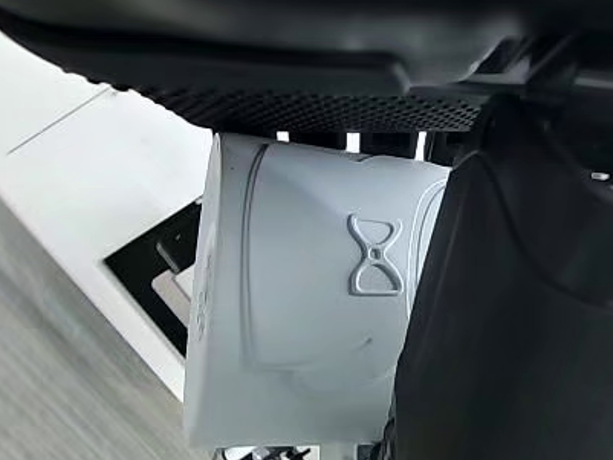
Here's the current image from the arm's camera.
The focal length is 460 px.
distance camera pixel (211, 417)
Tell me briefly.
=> I'd estimate 4.1 inches.
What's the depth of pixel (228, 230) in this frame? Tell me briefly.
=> Its depth is about 4.0 inches.
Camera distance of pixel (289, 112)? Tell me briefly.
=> 3.5 inches.
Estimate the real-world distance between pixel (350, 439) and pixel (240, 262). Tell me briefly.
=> Best guess: 1.8 inches.
